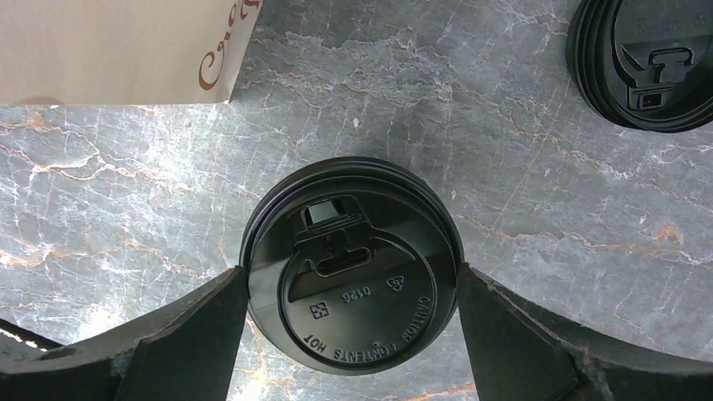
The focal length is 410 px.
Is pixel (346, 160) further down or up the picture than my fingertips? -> up
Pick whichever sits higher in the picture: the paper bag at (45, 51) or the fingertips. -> the paper bag at (45, 51)
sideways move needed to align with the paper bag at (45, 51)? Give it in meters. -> left 0.064
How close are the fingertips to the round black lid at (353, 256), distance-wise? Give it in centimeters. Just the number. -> 1.0
